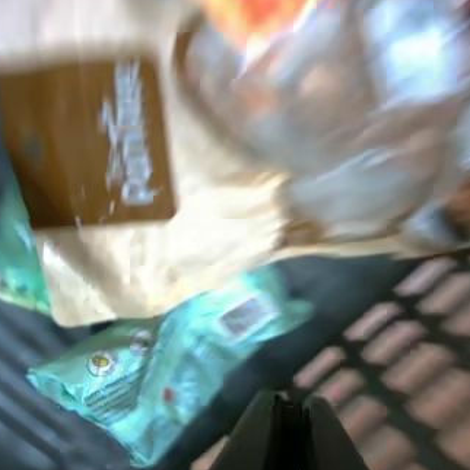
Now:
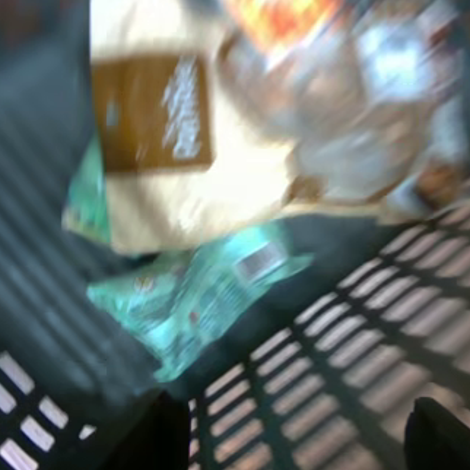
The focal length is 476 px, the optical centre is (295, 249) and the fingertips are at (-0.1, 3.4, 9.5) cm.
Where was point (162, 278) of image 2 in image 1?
[126, 352]
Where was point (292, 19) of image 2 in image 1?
out of view
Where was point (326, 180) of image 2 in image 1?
[327, 215]
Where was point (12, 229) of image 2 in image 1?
out of view
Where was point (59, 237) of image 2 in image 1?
out of view
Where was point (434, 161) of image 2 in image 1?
[465, 174]
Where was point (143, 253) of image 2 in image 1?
[96, 322]
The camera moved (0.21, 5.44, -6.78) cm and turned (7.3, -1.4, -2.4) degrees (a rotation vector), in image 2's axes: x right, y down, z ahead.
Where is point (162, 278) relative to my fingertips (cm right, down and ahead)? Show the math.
Match in image 1: (126, 352)
Lens distortion: small
Without the rotation = (126, 352) rotated by (-7.3, 1.4, 2.4) degrees = (128, 409)
Parallax in y = 409 - 278 = 131 px
Pixels from centre = 409 - 249 = 160 px
Depth = (focal length * move down - pixels from centre * move ahead) / parallax = (476 * 5.44 - 160 * (-6.78)) / 131 = (2589.44 - (-1084.8)) / 131 = 3674.24 / 131 = 28.0 cm
Right of the camera = (x - centre x) * depth / focal length = (162 - 295) * 28.0 / 476 = -7.8 cm
Down from the camera = (y - centre y) * depth / focal length = (278 - 249) * 28.0 / 476 = 1.7 cm
Offset = (right, down, depth) - fingertips = (-7.8, 1.7, 28.0) - (-0.1, 3.4, 9.5) = (-7.7, -1.7, 18.5) cm
If I closed now, would that point be between the fingertips? no
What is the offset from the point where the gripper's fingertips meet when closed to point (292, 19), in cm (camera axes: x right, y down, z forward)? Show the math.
Match in image 1: out of view, so can't triangulate
Depth ~ 28.5 cm
Right of the camera = (x - centre x) * depth / focal length = (292 - 295) * 28.5 / 476 = -0.2 cm
Down from the camera = (y - centre y) * depth / focal length = (19 - 249) * 28.5 / 476 = -13.8 cm
Offset = (right, down, depth) - fingertips = (-0.2, -13.8, 28.5) - (-0.1, 3.4, 9.5) = (-0.1, -17.2, 19.0) cm
If I closed now, would that point be between the fingertips? no
